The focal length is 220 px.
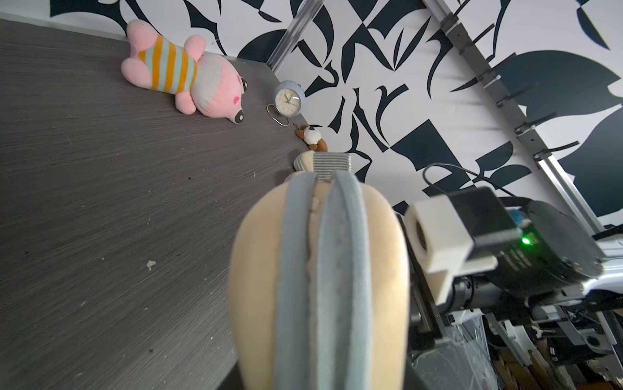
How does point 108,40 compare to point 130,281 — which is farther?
point 108,40

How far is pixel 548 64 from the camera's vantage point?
489 millimetres

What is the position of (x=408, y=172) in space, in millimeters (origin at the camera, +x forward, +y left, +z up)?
(707, -293, 47)

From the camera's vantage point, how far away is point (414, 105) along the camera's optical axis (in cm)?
64.3

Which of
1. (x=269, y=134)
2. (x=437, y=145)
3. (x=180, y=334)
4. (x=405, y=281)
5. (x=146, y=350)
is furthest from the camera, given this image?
(x=437, y=145)

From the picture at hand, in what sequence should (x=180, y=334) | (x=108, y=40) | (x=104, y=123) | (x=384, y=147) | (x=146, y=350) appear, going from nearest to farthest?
(x=146, y=350) < (x=180, y=334) < (x=104, y=123) < (x=108, y=40) < (x=384, y=147)

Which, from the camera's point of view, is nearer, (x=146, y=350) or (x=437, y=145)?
(x=146, y=350)

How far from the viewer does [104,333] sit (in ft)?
0.718

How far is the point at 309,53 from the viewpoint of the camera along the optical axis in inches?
29.17

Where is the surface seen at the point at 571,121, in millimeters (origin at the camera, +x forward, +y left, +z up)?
(498, -582, 142)

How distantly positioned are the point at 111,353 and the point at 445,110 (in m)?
0.774

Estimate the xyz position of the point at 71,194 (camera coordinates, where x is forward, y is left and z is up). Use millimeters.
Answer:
(252, 284, -7)

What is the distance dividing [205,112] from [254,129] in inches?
5.17

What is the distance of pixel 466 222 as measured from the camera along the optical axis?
10.6 centimetres

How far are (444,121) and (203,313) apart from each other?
694 mm

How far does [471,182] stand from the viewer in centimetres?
63.2

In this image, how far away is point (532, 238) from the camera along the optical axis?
0.481 feet

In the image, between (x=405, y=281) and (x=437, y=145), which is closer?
(x=405, y=281)

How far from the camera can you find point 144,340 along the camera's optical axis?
236 millimetres

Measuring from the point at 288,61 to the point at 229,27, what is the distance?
0.252 m

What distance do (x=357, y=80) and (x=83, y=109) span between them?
25.16 inches

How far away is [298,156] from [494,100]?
0.505 m

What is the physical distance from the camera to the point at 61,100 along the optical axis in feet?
0.947
